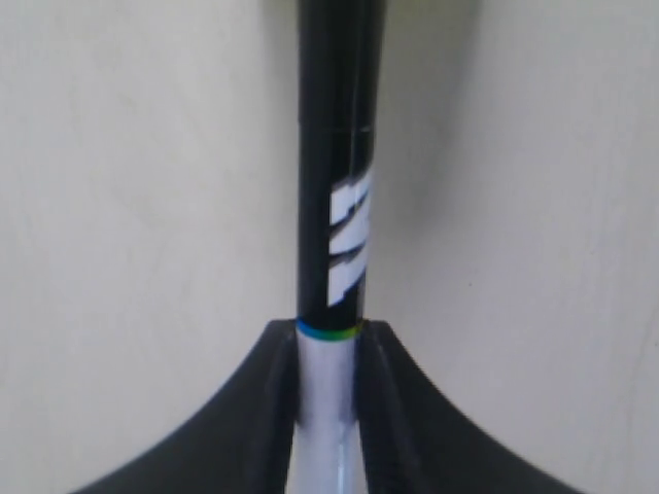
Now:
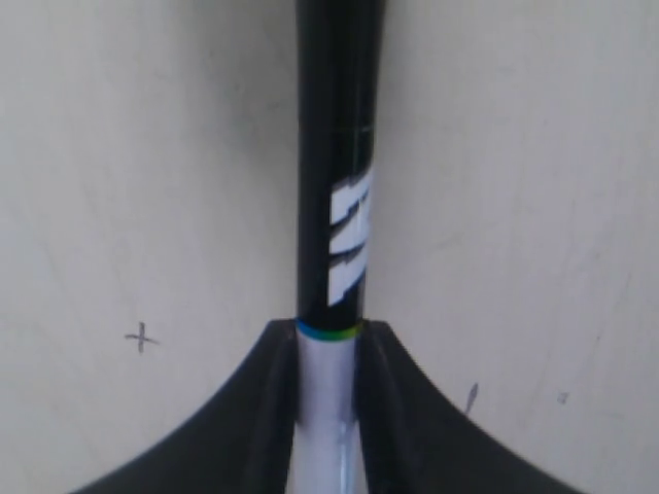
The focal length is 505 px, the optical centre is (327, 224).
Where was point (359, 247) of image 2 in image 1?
moved
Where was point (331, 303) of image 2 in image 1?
moved
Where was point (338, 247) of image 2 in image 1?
moved
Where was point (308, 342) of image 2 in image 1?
moved
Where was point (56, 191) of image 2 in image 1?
out of view
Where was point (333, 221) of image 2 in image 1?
moved
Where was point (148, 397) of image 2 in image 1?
out of view
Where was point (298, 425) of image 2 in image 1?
moved
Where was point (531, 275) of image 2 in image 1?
out of view
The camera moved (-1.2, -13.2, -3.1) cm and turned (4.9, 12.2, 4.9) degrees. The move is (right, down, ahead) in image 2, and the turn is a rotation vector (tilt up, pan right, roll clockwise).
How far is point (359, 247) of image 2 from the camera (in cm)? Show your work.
Match in image 1: it moved, so can't triangulate
Estimated depth ≈ 9.8 cm
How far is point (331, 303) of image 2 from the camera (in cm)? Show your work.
Match in image 1: it moved, so can't triangulate
Estimated depth ≈ 10.0 cm
